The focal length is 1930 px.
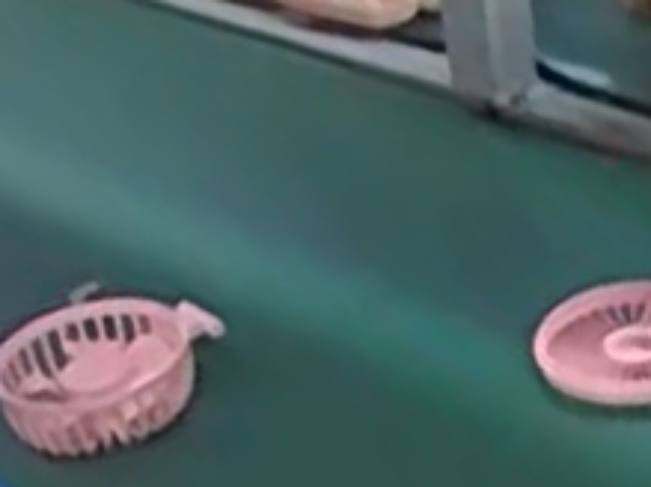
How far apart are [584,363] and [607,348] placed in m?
0.016

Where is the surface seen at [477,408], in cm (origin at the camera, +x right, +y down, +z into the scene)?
(7.1, 7.7, 90.7)

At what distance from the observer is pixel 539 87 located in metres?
1.182

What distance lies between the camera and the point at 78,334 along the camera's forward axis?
0.980 metres

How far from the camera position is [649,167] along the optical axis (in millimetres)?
1159

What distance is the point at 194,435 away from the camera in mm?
1104

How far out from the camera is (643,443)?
2.792 ft

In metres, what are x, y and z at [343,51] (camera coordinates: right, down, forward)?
(0.014, -0.145, 1.459)

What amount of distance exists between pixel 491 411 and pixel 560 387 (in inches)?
1.64

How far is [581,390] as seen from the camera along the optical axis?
0.879m

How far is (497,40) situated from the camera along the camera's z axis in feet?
3.758

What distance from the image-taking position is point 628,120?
44.98 inches

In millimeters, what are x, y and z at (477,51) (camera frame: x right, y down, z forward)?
(90, -114, 1146)

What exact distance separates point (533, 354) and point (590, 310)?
4.7 centimetres

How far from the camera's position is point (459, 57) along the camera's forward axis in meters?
1.158
